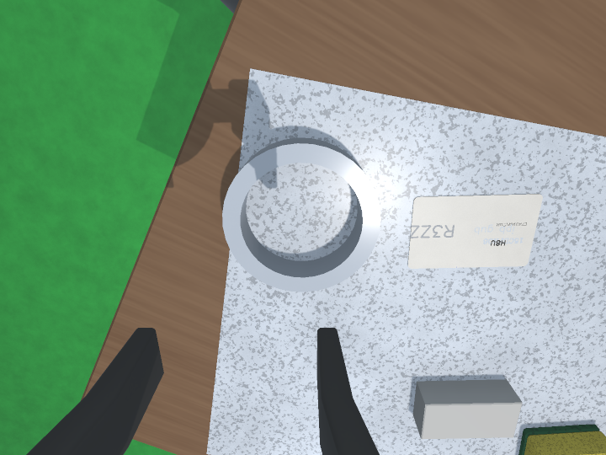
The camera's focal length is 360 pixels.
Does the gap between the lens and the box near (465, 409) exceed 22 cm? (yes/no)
Yes.
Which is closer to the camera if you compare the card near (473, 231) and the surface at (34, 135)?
card near (473, 231)
